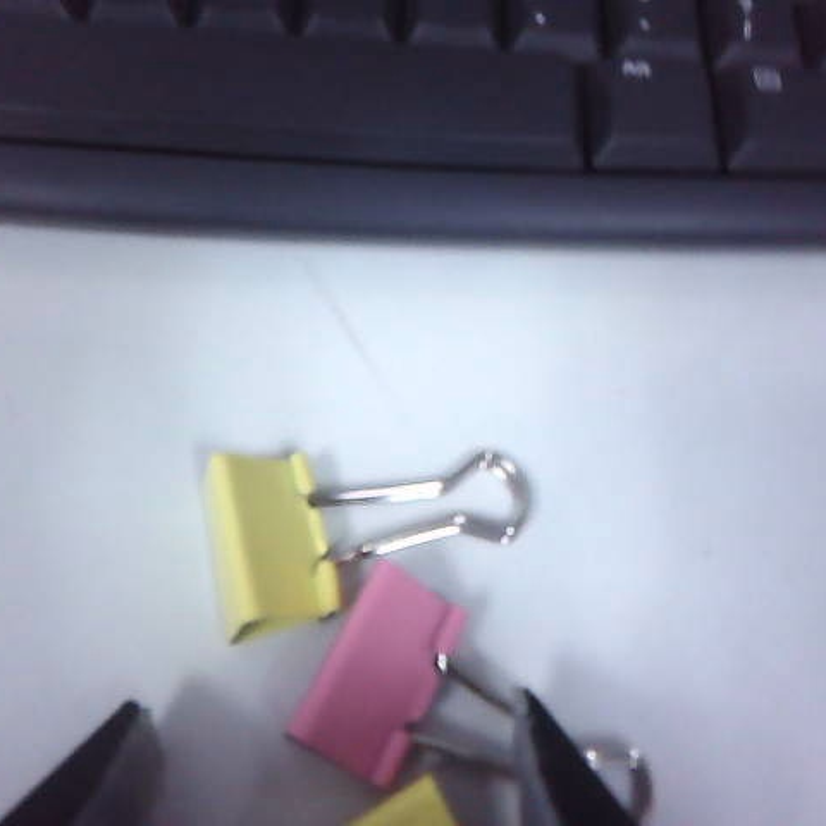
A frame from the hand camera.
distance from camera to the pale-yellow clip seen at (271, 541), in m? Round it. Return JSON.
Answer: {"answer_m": 0.09}
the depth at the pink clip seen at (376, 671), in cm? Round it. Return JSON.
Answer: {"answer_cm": 9}
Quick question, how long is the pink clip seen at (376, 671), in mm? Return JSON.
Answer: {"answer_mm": 21}
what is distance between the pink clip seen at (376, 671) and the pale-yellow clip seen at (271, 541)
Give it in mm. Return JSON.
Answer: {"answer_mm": 20}
